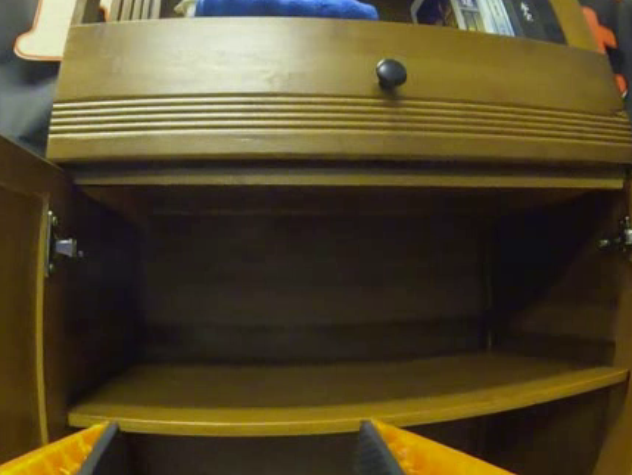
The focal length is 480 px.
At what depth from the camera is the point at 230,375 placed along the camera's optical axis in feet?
1.692

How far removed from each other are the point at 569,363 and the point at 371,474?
44.9 centimetres

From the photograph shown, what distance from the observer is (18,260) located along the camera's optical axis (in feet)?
0.883

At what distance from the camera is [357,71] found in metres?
0.364

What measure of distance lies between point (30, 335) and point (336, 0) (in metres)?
0.431

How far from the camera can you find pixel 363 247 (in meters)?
0.684

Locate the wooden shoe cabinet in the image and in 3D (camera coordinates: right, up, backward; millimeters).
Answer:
(330, 102), at (14, 119, -354)

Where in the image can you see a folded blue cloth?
[283, 3]

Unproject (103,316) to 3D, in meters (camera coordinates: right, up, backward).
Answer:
(-0.214, -0.095, -0.441)

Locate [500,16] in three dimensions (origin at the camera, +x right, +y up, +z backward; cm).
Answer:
(25.4, 31.7, -52.4)

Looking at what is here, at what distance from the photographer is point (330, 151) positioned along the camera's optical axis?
1.134 feet

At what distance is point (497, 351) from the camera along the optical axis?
2.102 ft

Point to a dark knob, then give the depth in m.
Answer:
[391, 71], 0.350 m

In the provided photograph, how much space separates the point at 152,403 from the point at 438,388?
272 mm

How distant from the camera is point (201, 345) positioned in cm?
66.8

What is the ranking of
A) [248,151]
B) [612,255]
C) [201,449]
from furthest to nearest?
1. [201,449]
2. [612,255]
3. [248,151]

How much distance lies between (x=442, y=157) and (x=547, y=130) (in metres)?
0.117

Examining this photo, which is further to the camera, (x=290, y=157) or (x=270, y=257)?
(x=270, y=257)

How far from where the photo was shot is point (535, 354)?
22.48 inches
